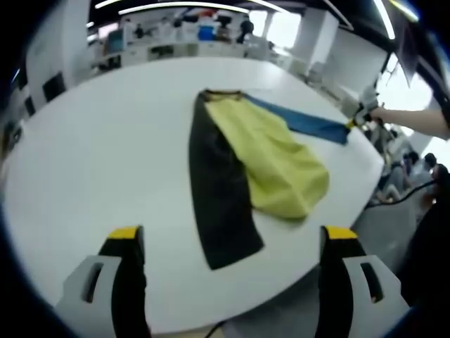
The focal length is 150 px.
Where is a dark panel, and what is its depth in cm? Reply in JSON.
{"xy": [218, 190], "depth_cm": 24.6}
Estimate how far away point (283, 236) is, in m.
0.22
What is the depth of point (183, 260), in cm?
17.5
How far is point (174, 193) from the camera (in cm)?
23.7
